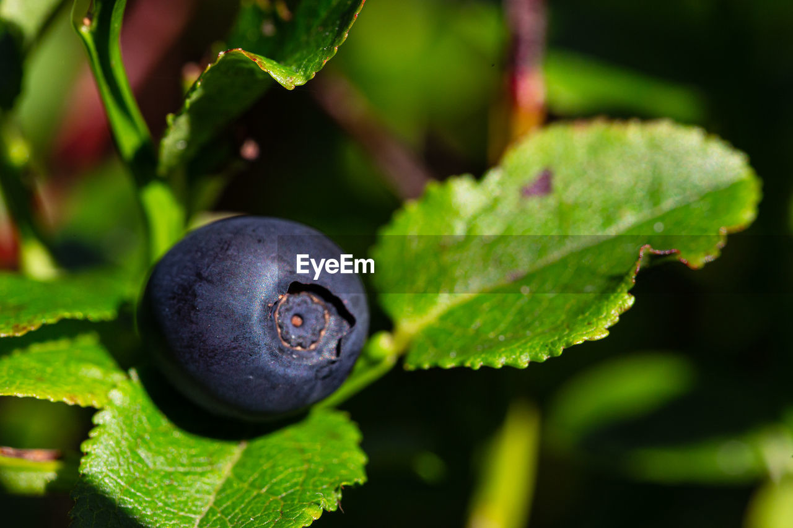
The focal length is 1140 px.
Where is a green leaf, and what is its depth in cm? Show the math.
Pixel: (554, 239)
Endpoints: (389, 311), (744, 156)
Span in the image = sqrt((744 - 389)^2 + (311 - 156)^2) = 387 px
Physical span: about 1.5 cm
Depth = focal length * physical span / span in the image = 1140 * 1.5 / 387 = 4.4 cm
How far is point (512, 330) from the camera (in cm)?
4.2
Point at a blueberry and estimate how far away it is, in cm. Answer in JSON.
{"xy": [252, 318], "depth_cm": 3.8}
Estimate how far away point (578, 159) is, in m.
0.047
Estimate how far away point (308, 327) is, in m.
0.039
